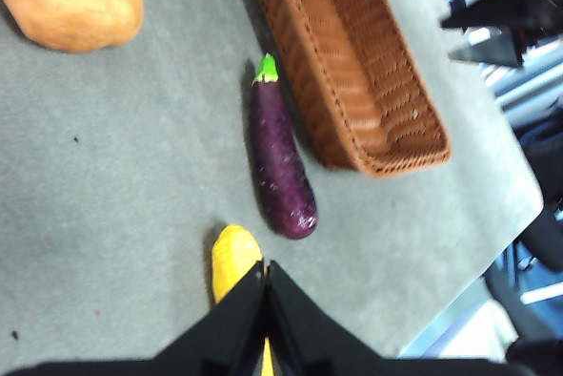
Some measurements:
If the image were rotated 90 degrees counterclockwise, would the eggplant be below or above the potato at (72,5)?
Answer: above
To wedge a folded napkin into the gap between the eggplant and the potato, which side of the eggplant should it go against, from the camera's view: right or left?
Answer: left
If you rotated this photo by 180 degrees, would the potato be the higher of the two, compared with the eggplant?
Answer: no
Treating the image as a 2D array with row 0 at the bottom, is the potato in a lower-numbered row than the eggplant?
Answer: no
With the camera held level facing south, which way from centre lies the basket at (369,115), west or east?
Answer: west
